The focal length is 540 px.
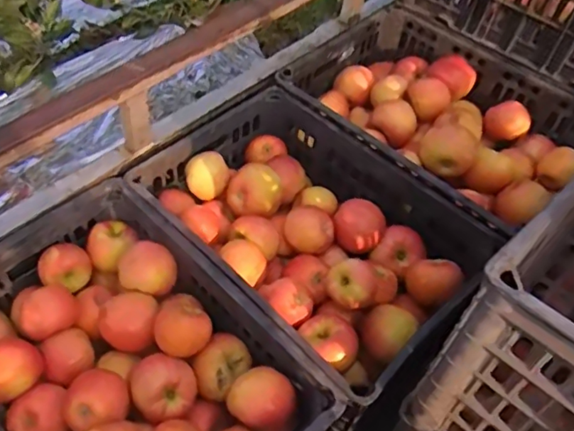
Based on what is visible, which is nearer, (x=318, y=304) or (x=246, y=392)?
(x=246, y=392)

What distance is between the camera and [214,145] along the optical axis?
94.9 centimetres

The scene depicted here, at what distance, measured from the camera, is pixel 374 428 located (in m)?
0.747

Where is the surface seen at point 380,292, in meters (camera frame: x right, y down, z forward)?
(0.135, 0.114, 0.813)

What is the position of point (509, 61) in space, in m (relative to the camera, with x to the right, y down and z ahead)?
(0.411, -0.287, 1.066)

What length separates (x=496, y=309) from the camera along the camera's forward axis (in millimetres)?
438

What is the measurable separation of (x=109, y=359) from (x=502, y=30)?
2.938ft

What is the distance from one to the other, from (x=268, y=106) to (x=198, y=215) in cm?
26.7

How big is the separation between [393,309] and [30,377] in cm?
50.6

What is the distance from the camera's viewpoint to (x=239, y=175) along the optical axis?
2.895 feet

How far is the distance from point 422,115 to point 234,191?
0.399m

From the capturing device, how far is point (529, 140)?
42.17 inches

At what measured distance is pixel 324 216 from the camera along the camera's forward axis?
2.876 ft

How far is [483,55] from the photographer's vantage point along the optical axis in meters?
1.090

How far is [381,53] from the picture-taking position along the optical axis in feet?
3.990

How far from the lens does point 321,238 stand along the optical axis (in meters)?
0.853

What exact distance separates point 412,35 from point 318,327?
2.347ft

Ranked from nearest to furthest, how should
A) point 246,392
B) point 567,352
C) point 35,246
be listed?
point 567,352
point 246,392
point 35,246

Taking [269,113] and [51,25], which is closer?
[269,113]

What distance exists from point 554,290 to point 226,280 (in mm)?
436

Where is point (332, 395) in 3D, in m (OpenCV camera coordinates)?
(0.053, 0.218, 0.663)

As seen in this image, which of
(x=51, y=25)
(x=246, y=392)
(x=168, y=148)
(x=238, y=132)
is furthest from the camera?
(x=51, y=25)

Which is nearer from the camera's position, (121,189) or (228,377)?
(228,377)
